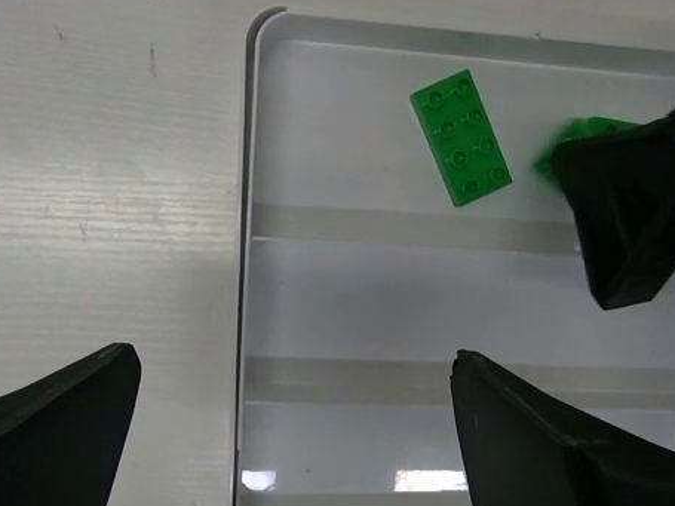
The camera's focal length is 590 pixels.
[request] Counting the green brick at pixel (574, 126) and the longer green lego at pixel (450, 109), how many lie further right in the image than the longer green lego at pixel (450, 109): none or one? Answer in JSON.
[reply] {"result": "one"}
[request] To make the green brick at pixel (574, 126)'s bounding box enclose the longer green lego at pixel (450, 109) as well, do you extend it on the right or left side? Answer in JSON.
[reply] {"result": "left"}
